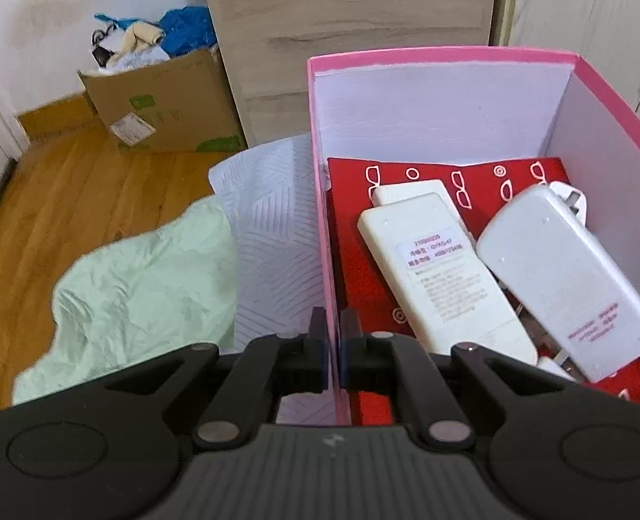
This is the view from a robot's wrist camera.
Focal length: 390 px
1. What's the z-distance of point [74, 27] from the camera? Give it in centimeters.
Approximately 77.8 centimeters.
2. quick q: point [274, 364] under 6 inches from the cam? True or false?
True.
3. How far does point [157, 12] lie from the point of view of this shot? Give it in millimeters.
Approximately 776 millimeters.
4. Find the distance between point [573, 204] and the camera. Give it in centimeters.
Approximately 20.1 centimeters.
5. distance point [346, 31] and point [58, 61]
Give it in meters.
Approximately 0.898 meters.
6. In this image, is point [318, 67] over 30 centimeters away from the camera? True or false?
False.
